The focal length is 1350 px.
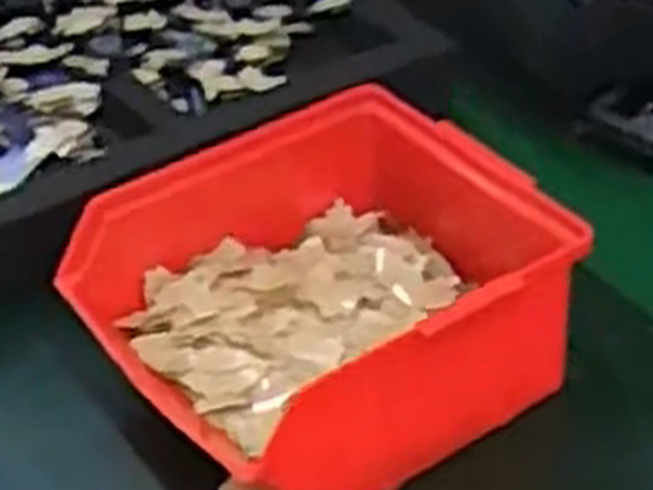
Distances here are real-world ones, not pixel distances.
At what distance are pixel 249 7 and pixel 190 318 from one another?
218 mm

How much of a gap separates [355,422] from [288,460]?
0.022 meters

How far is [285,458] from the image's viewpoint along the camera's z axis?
389mm

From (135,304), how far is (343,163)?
89mm

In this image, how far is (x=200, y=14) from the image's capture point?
632 mm

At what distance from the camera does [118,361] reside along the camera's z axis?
435mm

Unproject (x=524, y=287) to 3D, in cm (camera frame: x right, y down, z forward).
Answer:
(5.8, 1.3, 39.4)

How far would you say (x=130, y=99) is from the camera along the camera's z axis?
56.8cm

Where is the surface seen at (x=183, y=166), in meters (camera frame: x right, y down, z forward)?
(-0.047, -0.026, 0.456)

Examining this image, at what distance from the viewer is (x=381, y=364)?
37.8cm

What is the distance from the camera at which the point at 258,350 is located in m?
0.441

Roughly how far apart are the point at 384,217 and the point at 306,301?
57mm

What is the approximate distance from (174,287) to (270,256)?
3.5cm

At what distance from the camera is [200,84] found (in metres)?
0.595

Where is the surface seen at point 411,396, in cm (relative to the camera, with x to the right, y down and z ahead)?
(2.5, 4.5, 39.5)

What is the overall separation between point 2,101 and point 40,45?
39 mm

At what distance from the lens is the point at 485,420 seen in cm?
42.9

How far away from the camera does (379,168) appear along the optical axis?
1.594 ft
